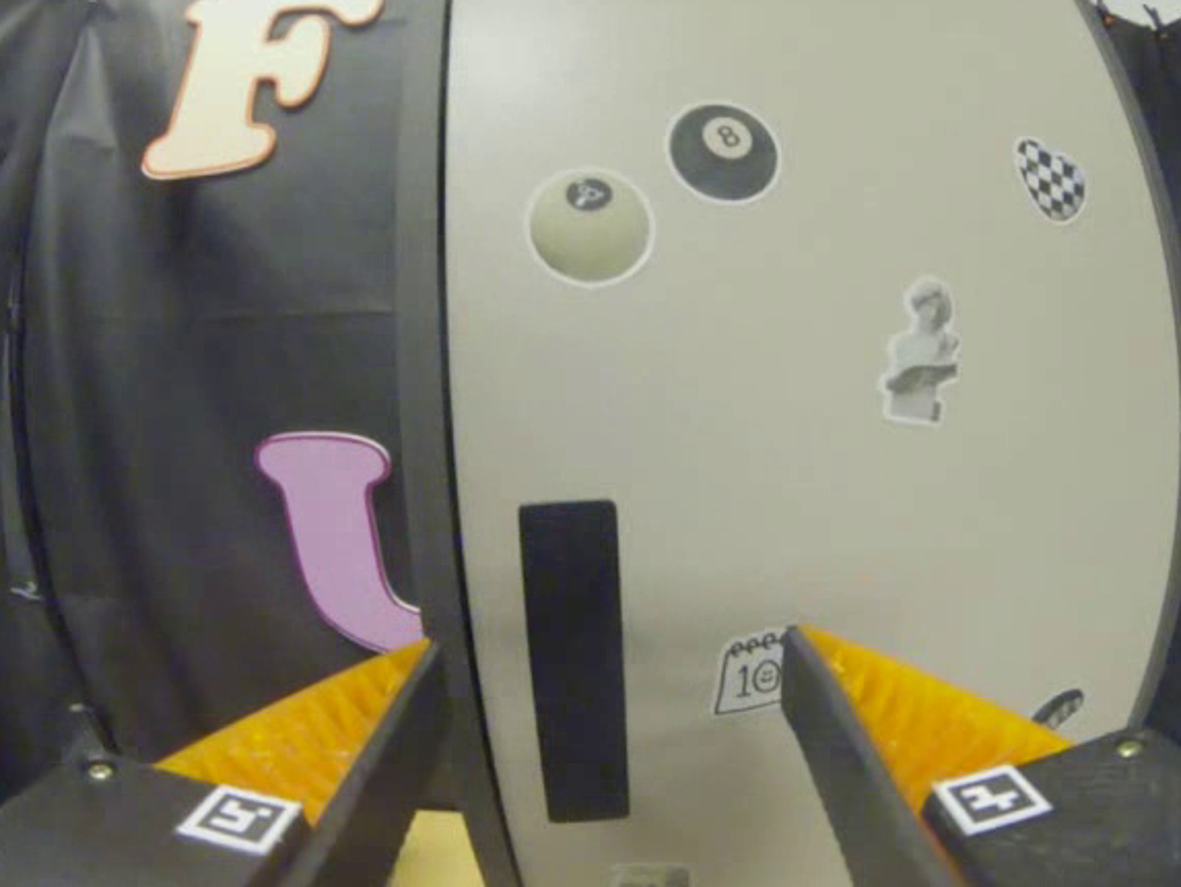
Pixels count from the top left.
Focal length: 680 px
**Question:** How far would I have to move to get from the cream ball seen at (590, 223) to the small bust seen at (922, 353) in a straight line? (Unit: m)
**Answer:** I'd say 0.128 m.

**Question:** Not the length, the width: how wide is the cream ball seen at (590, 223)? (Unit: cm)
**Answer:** It's about 4.0 cm across.

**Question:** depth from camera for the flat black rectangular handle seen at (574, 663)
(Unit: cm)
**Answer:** It's about 20.0 cm away.

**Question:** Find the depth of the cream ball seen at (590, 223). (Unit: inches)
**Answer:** About 8.5 in from the camera.

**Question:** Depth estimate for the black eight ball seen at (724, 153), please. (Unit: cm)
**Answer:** Somewhere near 22.4 cm.

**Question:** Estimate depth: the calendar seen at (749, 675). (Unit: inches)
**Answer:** Close to 8.2 in.

